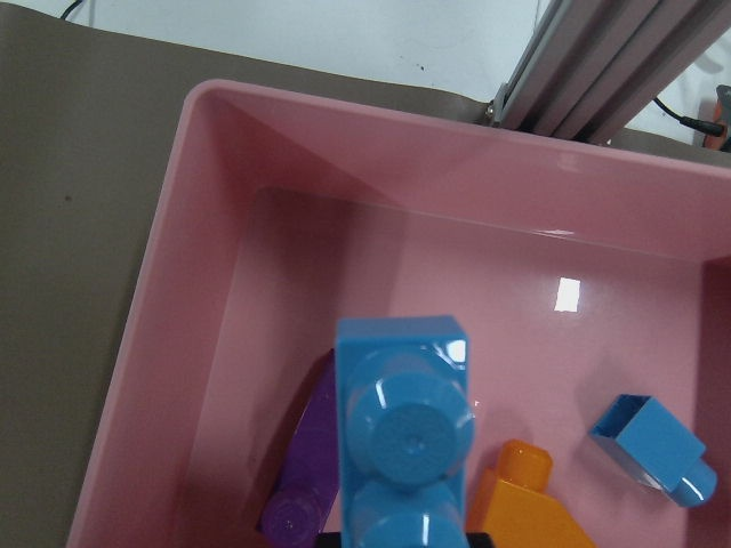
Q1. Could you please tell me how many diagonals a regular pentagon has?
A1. A regular pentagon has five diagonals.

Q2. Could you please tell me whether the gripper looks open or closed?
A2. Closed on an object

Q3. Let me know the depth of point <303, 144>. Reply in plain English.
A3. Seen from the camera, point <303, 144> lies at a depth of 0.264 m.

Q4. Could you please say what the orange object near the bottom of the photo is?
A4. A toy brick

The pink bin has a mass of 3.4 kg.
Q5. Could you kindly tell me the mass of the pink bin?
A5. 3.4 kg

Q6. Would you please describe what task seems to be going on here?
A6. The gripper seems to be picking up or placing toy bricks in a pink bin.

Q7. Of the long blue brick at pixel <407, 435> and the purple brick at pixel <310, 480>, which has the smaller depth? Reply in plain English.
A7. In this photo, of the long blue brick at pixel <407, 435> and the purple brick at pixel <310, 480>, the one closer to the camera is the long blue brick.

